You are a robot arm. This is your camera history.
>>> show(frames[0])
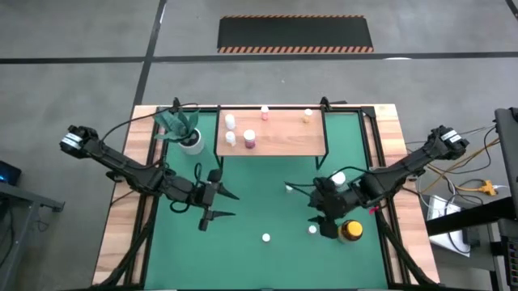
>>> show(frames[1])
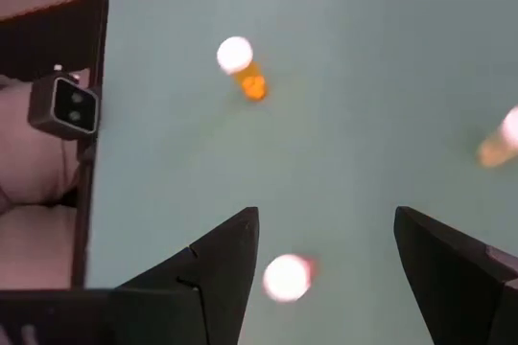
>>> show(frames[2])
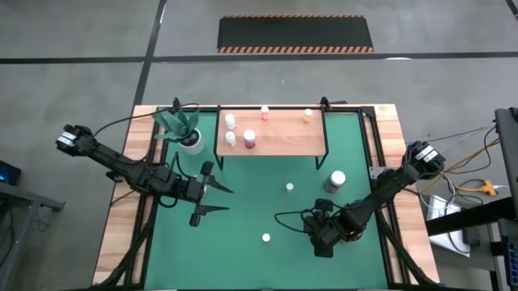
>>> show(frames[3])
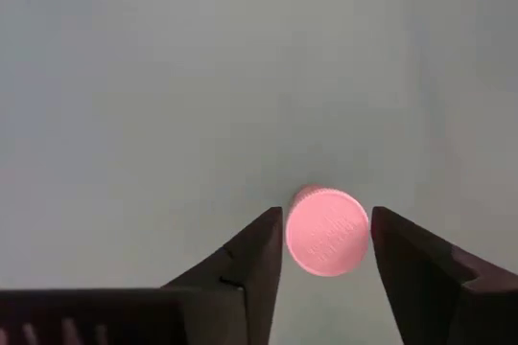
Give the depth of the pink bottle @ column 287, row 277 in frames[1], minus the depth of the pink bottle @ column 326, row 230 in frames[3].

9.4 centimetres

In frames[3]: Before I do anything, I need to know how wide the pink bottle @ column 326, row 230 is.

2.5 centimetres

